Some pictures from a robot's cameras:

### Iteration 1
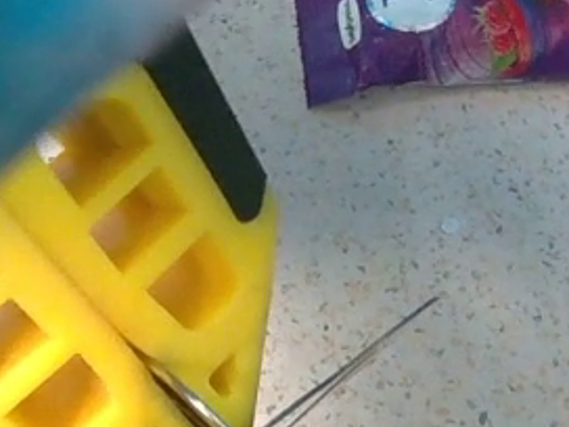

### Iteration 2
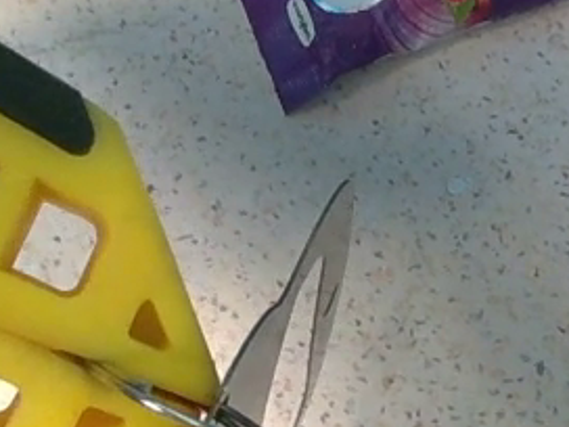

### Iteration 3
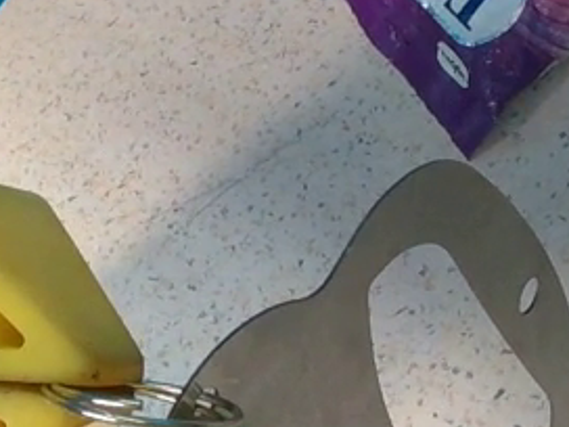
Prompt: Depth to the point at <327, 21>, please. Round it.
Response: 39 centimetres

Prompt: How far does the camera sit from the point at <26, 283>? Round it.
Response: 9 centimetres

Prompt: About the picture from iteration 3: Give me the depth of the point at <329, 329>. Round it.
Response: 12 centimetres

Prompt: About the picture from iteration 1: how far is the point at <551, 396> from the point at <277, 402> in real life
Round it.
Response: 10 centimetres

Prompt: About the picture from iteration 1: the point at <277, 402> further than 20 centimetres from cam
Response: Yep

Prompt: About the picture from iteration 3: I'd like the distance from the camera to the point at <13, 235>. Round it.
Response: 10 centimetres

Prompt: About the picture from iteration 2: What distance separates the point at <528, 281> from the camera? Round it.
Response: 30 centimetres

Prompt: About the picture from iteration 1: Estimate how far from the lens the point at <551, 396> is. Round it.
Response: 30 centimetres

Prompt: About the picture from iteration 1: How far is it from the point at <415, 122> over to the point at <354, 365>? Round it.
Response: 10 centimetres

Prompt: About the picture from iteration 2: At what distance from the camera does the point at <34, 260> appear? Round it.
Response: 31 centimetres

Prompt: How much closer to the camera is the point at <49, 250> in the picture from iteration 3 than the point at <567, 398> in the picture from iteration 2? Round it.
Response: 18 centimetres

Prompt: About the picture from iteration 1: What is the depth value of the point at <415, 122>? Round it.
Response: 33 centimetres

